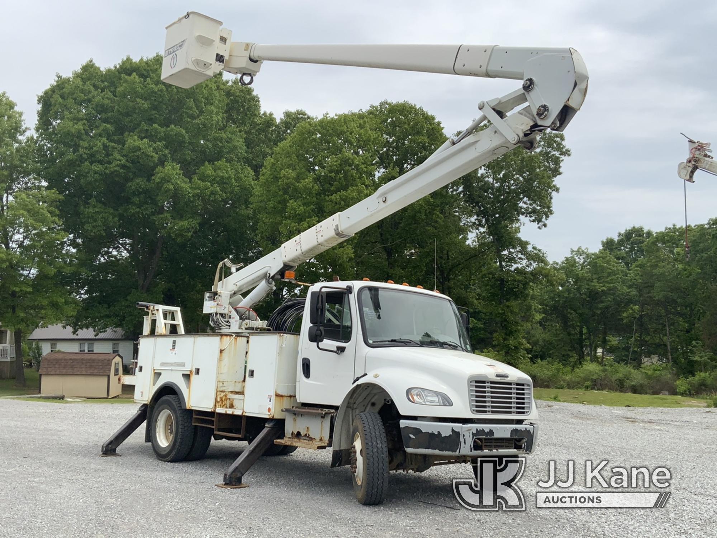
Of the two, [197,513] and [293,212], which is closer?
[197,513]

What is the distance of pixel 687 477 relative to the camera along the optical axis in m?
10.5

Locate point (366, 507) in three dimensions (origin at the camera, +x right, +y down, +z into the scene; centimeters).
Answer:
(9, 268, 789)

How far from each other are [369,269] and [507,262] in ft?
24.7

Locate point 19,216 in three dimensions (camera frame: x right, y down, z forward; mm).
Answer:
(-15770, -2460, 32656)

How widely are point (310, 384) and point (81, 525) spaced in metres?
3.31

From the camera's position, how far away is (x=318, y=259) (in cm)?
2969

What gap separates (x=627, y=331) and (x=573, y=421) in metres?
46.9

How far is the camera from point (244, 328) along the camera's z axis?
42.6 feet

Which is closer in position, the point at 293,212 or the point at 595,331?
the point at 293,212

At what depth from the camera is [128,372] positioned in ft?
145

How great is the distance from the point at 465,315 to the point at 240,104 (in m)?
36.0

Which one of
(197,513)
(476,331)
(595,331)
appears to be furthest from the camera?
(595,331)

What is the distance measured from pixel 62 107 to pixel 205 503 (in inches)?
1293

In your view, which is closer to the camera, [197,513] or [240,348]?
[197,513]

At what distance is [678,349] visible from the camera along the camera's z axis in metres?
58.6

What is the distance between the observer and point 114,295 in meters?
37.2

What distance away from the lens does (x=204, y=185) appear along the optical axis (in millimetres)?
34969

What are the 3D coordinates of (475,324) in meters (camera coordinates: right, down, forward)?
(7.18, 3.42, 43.03)

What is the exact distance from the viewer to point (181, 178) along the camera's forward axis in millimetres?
34562

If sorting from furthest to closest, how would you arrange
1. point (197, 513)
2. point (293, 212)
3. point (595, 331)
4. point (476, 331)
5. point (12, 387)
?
point (595, 331), point (476, 331), point (12, 387), point (293, 212), point (197, 513)

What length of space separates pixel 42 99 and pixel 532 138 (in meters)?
35.6

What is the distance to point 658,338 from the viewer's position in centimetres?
6081
